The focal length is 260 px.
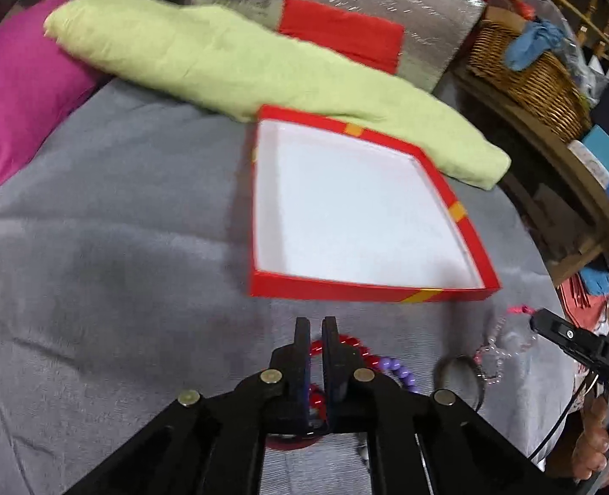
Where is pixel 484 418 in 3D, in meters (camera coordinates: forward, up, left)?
(0.159, -0.156, -0.166)

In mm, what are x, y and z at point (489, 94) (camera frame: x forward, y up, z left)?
(575, 501, -585)

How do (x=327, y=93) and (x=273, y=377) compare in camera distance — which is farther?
(x=327, y=93)

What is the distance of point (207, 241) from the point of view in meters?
0.192

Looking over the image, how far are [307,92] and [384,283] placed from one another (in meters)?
0.270

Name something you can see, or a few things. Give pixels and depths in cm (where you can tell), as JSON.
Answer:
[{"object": "red bead bracelet", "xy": [351, 343]}, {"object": "metal bangle", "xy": [449, 368]}, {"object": "shallow red box", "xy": [368, 291], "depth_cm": 17.9}, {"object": "long green cushion", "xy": [244, 67], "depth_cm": 26.8}, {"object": "red cushion", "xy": [342, 33], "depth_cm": 60.3}, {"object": "purple bead bracelet", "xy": [398, 372]}]

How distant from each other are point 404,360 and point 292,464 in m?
0.113

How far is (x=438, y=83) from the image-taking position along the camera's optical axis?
80.9cm

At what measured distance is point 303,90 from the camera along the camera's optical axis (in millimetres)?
309

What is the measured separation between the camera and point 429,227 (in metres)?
0.287

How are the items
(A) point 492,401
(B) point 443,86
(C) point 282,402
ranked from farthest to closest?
(B) point 443,86
(A) point 492,401
(C) point 282,402

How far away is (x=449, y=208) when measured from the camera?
1.047 ft

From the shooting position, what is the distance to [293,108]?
0.317m

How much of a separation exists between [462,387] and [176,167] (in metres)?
0.337

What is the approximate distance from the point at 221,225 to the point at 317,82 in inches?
10.08

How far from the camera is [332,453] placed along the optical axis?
124 millimetres

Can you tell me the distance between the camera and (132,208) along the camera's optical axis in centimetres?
18.5

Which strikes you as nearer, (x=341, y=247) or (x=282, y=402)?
(x=282, y=402)
